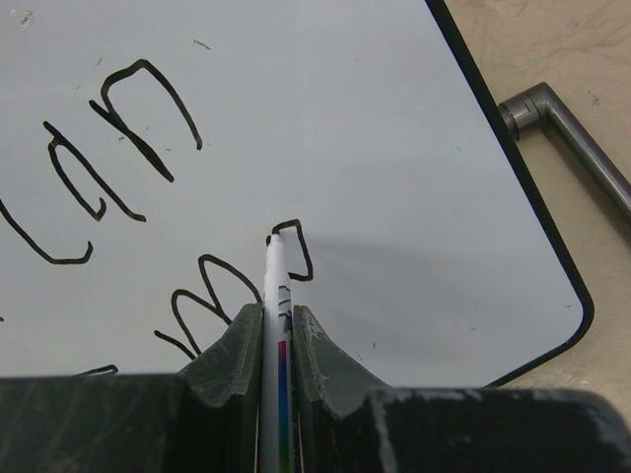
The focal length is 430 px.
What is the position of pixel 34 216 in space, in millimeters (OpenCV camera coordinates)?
(-120, -9, 174)

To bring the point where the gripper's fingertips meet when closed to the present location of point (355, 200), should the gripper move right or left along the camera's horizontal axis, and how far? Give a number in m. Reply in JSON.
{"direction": "right", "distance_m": 0.030}

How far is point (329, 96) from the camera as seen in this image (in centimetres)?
16.7

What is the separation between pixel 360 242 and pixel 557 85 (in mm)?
211

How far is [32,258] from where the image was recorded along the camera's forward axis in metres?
0.18

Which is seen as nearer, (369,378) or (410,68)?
(369,378)

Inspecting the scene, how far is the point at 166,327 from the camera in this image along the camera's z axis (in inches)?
8.14

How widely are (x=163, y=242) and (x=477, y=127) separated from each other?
0.467ft

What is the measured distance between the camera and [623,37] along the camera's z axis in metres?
0.30

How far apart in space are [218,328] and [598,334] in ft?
0.72

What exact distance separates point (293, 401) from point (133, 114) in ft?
0.40

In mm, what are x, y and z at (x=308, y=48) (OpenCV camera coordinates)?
(-3, -69, 158)

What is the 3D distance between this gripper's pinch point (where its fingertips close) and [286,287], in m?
0.01

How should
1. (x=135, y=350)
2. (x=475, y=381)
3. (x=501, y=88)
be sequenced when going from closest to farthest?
(x=135, y=350) → (x=475, y=381) → (x=501, y=88)

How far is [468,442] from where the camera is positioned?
32 millimetres

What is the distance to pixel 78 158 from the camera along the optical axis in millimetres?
165

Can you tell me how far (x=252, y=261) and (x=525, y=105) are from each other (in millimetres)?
212

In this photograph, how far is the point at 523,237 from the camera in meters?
0.21

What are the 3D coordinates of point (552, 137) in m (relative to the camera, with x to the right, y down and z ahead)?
(0.156, -0.065, 0.293)

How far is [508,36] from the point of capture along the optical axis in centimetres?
32.9

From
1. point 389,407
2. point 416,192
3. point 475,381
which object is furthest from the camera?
point 475,381

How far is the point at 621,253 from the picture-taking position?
0.27 meters

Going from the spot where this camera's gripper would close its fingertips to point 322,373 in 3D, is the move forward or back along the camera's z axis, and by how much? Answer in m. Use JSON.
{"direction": "back", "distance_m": 0.062}

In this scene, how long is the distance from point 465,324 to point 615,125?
6.86 inches

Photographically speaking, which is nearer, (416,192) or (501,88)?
(416,192)

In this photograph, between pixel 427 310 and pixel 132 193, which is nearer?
pixel 132 193

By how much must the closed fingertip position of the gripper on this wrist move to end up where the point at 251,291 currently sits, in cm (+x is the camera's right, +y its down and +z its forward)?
(-1.8, -0.2, 5.6)
